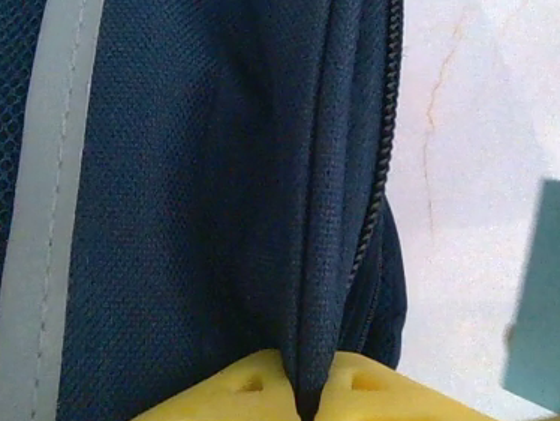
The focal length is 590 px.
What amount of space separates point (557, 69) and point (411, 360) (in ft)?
1.014

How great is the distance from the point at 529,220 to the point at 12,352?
16.25 inches

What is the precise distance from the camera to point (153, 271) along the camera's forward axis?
0.092 meters

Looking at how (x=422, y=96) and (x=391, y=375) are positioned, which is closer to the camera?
(x=391, y=375)

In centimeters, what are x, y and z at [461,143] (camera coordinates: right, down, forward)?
(12.5, -4.6, 39.6)

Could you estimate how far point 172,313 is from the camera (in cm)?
9.2

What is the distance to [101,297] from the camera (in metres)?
0.090

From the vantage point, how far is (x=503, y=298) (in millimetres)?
400

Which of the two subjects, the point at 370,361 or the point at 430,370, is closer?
the point at 370,361

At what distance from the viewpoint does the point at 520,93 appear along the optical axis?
451mm

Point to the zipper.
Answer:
[388,110]

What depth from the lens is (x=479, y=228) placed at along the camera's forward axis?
394 mm

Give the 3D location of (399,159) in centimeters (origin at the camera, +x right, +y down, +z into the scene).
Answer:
(7.3, -3.1, 35.6)

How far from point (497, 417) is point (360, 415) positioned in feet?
1.139

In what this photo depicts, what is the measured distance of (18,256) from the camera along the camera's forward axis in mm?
89

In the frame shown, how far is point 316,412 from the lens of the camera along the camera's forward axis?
75 mm
